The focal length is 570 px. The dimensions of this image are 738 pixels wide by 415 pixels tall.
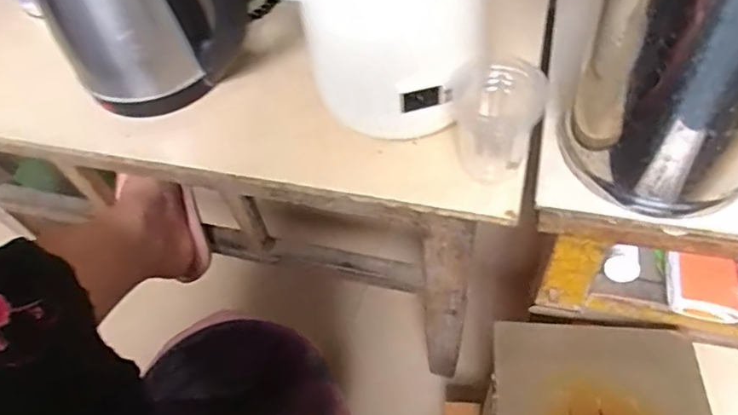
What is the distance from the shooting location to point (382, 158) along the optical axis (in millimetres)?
496

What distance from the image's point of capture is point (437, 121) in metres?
0.492

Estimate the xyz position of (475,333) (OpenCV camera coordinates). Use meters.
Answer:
(0.176, 0.210, 0.949)

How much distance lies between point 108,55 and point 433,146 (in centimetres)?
30.0

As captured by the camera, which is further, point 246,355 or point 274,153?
point 246,355

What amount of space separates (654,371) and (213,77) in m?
0.543

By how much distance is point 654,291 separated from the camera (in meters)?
0.615

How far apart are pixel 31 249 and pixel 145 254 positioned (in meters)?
0.126

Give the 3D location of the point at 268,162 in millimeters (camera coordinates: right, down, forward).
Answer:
(-93, -42, 524)

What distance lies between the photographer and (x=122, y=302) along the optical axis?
0.629 meters

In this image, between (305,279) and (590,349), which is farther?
(305,279)

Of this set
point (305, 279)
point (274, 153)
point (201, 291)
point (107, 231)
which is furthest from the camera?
point (305, 279)

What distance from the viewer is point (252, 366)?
69.8 cm

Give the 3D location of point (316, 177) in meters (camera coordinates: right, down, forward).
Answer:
(-0.046, -0.026, 0.500)

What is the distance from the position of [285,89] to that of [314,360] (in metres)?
0.328

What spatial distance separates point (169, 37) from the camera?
1.652 ft

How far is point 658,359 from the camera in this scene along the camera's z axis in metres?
0.601

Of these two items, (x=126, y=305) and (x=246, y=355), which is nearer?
(x=126, y=305)

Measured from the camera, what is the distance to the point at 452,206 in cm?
46.9

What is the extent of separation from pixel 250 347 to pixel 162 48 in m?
0.375

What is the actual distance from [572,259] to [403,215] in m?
0.175

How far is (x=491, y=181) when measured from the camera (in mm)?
476

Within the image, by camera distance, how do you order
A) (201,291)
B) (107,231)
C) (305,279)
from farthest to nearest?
(305,279)
(201,291)
(107,231)
